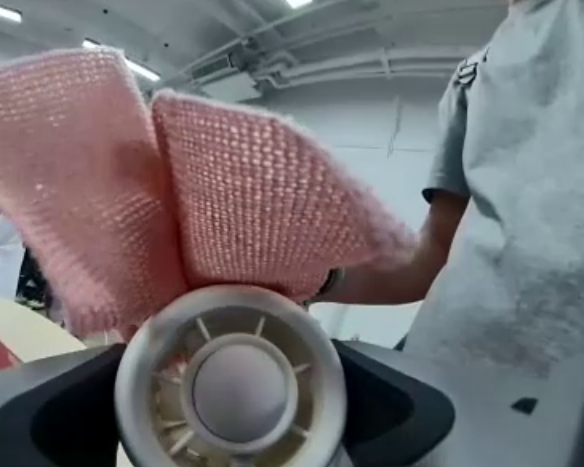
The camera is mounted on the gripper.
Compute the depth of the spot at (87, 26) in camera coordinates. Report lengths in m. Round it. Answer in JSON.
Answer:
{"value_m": 1.98}
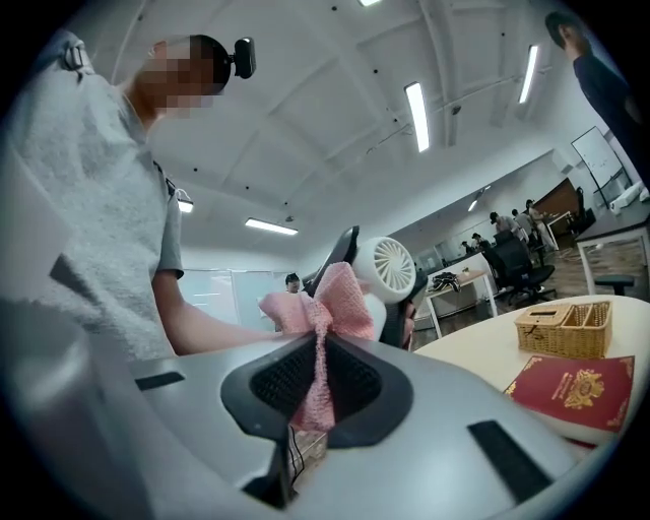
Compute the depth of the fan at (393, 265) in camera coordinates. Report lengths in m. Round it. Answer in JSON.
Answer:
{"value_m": 0.16}
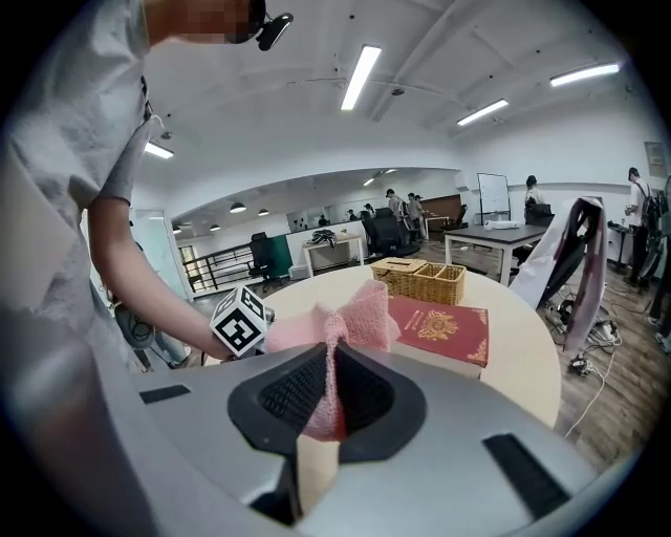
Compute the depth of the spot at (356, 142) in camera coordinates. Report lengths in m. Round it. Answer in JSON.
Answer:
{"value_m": 3.07}
